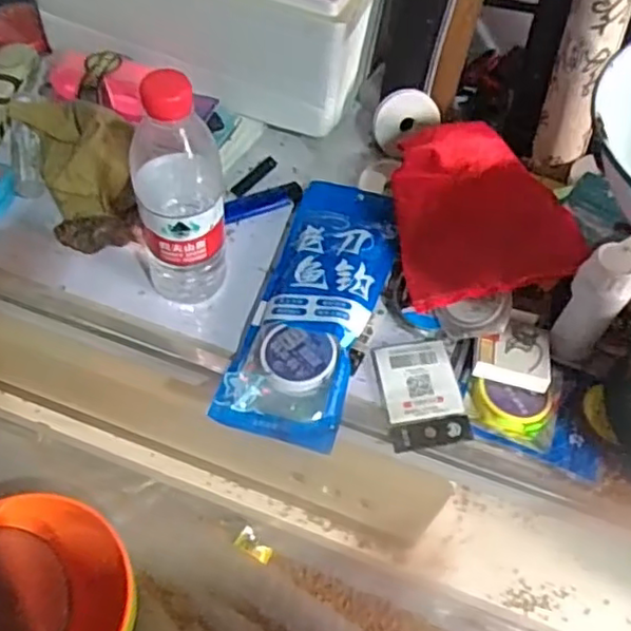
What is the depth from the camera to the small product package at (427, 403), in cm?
53.7
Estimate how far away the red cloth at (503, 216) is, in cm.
59.8
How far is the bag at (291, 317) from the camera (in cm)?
56.9
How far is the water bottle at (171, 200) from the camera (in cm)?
50.8
